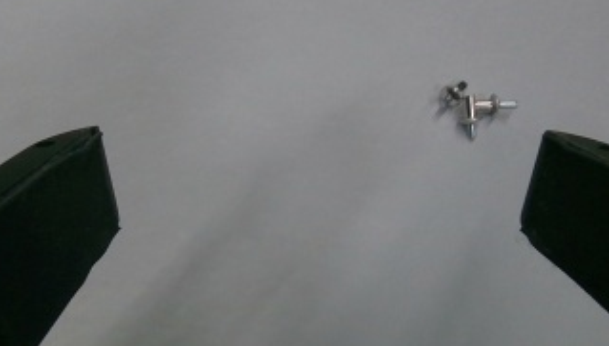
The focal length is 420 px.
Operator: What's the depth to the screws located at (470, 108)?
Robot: 17.1 cm
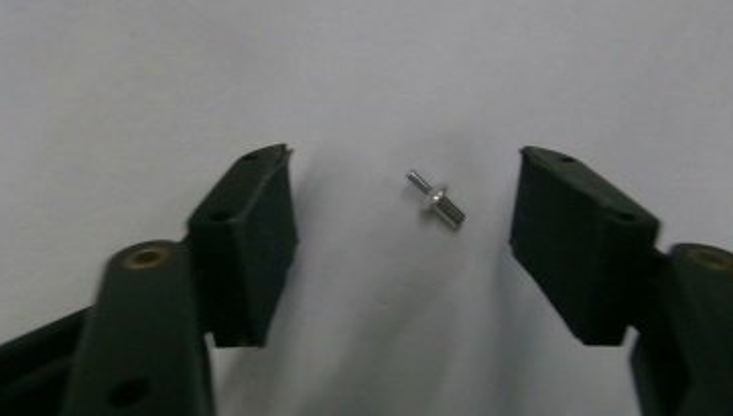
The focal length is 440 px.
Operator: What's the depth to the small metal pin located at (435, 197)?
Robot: 11.8 cm
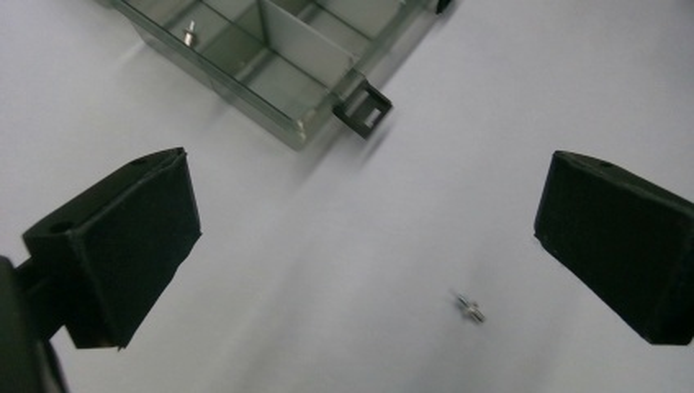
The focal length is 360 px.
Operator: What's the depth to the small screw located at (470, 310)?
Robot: 19.2 cm
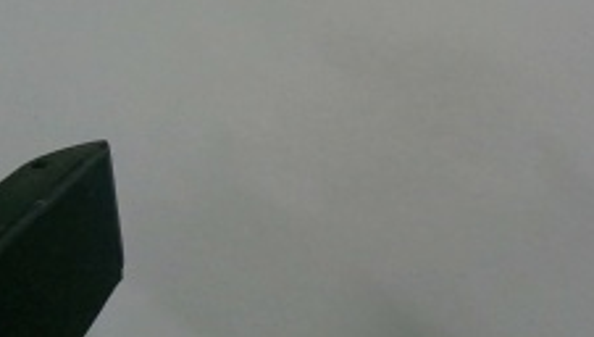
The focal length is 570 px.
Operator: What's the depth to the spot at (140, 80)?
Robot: 20.0 cm
